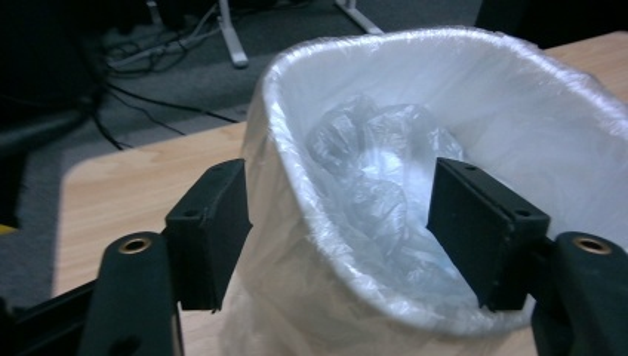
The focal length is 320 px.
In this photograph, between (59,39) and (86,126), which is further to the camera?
(86,126)

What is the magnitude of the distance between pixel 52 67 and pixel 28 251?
0.614m

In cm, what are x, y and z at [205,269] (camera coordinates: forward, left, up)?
(7.2, 2.5, -2.1)

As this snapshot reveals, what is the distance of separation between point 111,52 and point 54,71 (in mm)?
603

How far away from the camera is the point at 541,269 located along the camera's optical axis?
0.067 m

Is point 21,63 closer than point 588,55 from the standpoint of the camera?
No

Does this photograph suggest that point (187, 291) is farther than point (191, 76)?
No

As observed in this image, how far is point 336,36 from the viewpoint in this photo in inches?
72.55

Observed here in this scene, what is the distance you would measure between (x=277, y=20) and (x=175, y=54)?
2.140ft

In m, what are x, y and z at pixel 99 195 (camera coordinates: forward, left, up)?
(0.276, 0.185, -0.014)

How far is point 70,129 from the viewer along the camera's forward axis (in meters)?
1.273

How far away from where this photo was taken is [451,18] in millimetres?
2019

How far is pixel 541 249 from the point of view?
70 millimetres

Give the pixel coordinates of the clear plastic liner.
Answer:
[371,184]

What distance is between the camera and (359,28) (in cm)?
189.3

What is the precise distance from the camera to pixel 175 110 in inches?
54.33

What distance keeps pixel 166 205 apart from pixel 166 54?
64.93 inches

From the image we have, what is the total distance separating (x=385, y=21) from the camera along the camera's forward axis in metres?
1.945
